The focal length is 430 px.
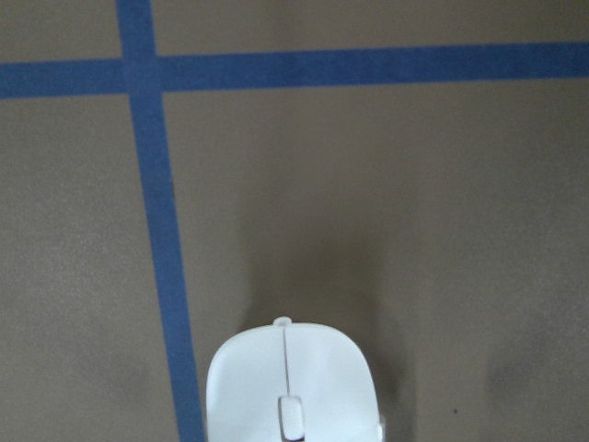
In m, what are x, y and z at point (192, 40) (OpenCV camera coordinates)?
(-0.030, -0.054, 0.126)

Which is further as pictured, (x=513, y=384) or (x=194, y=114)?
(x=513, y=384)

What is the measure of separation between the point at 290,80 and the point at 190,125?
0.111 feet

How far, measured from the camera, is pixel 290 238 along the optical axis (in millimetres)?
144

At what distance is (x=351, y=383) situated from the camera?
137 millimetres

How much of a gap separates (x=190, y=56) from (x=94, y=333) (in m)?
0.103

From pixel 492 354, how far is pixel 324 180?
0.090m

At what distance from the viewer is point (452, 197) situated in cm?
13.9

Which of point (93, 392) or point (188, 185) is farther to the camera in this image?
point (93, 392)

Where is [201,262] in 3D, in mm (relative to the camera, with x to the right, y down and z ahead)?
(-32, 14, 147)

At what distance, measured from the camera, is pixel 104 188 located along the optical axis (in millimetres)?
139

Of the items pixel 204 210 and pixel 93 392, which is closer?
pixel 204 210

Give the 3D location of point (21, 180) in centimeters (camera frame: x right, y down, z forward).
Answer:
(-8.9, -1.4, 13.9)

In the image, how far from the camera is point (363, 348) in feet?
0.514

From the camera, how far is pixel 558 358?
0.157 metres

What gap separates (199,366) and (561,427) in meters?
0.143

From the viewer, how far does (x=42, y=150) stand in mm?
136

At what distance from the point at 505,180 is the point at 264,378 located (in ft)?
0.328

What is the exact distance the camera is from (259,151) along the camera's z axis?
0.135 metres

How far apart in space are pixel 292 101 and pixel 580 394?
0.153 meters

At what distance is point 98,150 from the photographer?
136 mm
